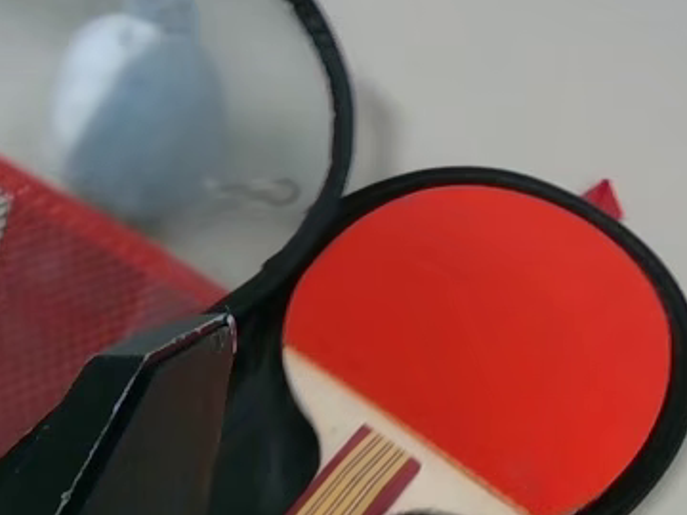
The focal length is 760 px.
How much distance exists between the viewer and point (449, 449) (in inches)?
10.33

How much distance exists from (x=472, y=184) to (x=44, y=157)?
18.1cm

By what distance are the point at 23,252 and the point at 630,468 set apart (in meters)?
0.229

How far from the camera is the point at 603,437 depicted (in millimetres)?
272

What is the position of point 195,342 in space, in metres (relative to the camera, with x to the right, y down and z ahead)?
(-0.017, 0.010, 0.090)

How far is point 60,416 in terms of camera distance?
7.0 centimetres

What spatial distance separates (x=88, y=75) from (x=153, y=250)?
0.071 meters

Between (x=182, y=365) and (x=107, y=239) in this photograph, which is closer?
(x=182, y=365)

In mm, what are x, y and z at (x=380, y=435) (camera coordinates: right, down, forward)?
(13, 63, 264)

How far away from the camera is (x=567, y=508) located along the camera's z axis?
0.836 ft

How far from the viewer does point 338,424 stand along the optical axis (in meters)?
0.267

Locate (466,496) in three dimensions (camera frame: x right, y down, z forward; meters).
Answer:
(0.042, 0.081, 0.254)

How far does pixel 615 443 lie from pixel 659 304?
75mm

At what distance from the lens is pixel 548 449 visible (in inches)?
10.46

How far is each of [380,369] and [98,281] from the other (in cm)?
10.7

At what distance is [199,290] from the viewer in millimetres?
292

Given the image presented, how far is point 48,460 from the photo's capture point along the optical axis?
66 mm

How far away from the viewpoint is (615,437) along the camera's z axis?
0.273m

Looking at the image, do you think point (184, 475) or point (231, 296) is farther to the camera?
point (231, 296)
